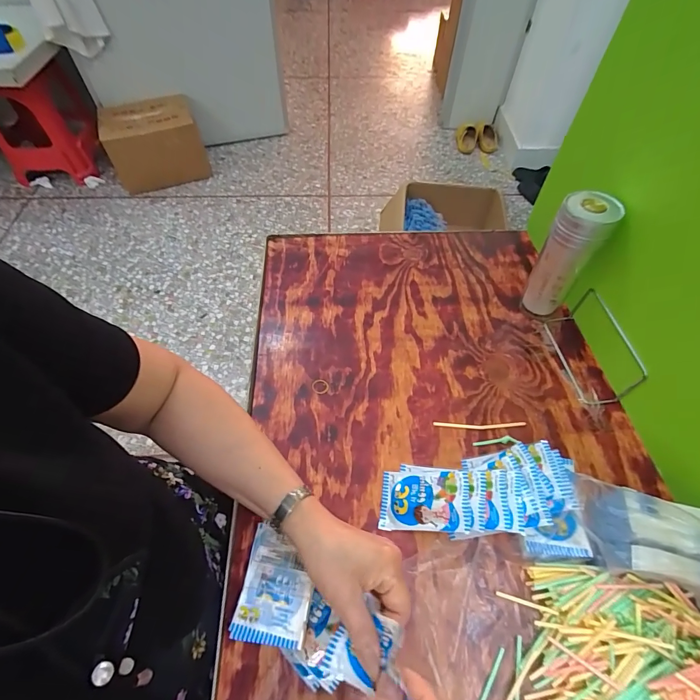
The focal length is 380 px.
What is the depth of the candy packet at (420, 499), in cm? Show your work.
Opposite edges: (380, 499), (470, 499)
True span: about 10.3 cm
Apparent span = 470 - 380 = 90 px
Distance = focal length * true span / apparent span = 380 * 10.3 / 90 = 43.5 cm
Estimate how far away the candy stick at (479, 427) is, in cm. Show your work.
Opposite edges: (433, 425), (525, 425)
True span: about 12.4 cm
Apparent span = 525 - 433 = 92 px
Distance = focal length * true span / apparent span = 380 * 12.4 / 92 = 51.2 cm
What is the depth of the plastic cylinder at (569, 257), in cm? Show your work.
Opposite edges: (605, 193), (524, 307)
True span: about 20.2 cm
Apparent span = sqrt((605 - 524)^2 + (307 - 193)^2) = 140 px
Distance = focal length * true span / apparent span = 380 * 20.2 / 140 = 54.8 cm
